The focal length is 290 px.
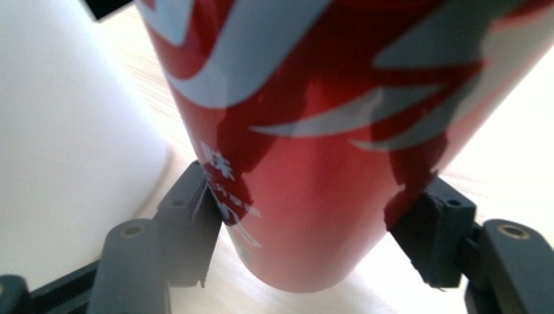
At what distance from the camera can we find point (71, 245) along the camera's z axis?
0.178 meters

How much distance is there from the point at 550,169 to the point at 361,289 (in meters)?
0.146

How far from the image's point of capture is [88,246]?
0.620ft

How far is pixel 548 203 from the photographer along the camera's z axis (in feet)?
0.553

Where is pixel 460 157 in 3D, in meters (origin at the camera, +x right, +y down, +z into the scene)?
(0.129, 0.001, 0.197)

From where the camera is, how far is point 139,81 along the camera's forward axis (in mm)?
344

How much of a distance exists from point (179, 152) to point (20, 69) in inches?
5.20

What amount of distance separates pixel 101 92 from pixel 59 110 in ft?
0.089

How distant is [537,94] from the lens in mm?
220

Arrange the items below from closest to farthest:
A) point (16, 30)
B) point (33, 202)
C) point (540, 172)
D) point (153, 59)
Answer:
point (16, 30), point (33, 202), point (540, 172), point (153, 59)

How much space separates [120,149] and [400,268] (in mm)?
191

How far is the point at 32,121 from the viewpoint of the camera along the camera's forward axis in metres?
0.138

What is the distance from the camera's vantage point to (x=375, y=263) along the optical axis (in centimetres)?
16.6

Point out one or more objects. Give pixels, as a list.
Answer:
- can [314,143]

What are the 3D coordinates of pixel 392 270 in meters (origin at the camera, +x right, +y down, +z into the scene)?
(0.066, 0.065, 0.162)

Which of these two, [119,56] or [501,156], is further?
[119,56]

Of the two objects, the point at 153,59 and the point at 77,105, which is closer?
the point at 77,105

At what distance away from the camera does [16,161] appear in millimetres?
138
